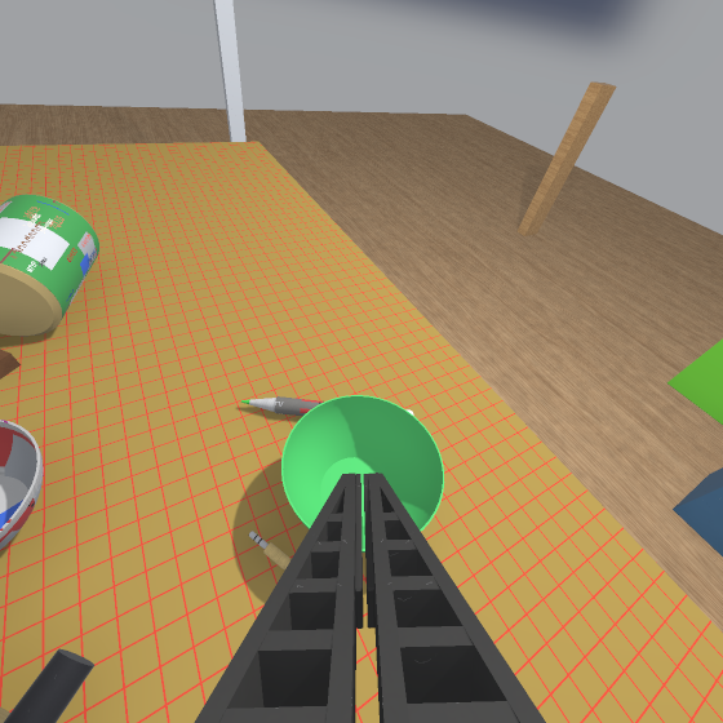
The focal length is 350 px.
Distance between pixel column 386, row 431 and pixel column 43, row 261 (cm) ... 29.6 cm
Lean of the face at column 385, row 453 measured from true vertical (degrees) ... 38°
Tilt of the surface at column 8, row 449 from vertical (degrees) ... 31°
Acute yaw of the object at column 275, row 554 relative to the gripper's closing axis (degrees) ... 34°
